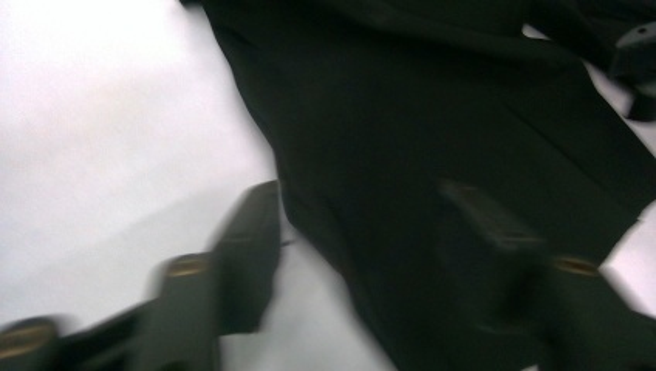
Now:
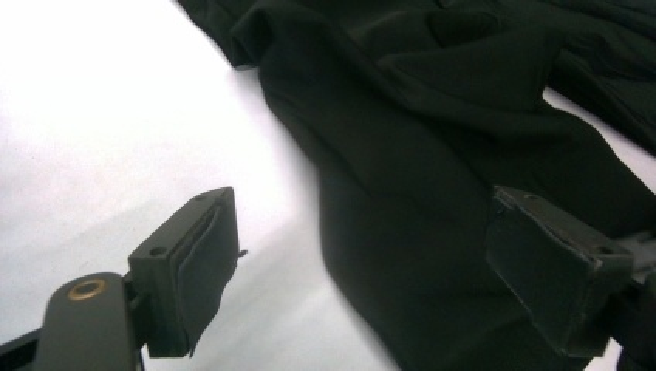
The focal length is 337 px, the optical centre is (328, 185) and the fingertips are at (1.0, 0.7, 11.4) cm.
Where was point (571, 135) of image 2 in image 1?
[558, 66]
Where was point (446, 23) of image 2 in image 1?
out of view
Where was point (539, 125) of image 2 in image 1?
[521, 52]
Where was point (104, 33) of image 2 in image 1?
out of view
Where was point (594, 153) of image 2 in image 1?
[580, 89]
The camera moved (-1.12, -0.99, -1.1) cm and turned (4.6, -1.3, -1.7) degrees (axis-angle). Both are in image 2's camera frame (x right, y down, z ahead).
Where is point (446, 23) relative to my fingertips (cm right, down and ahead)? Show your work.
Match in image 1: out of view, so can't triangulate
Depth by eye ≈ 21.4 cm
Right of the camera ≈ 7.6 cm
Down from the camera ≈ -10.4 cm
From the fingertips = (right, down, depth) - fingertips = (7.6, -10.4, 21.4) - (1.0, 0.7, 11.4) = (6.6, -11.1, 10.0) cm
Between the fingers? no
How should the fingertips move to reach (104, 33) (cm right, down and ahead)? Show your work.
Match in image 1: out of view, so can't triangulate
Depth by eye ≈ 16.9 cm
Right of the camera ≈ -11.4 cm
Down from the camera ≈ -7.8 cm
From the fingertips = (right, down, depth) - fingertips = (-11.4, -7.8, 16.9) - (1.0, 0.7, 11.4) = (-12.4, -8.5, 5.5) cm
Between the fingers? no
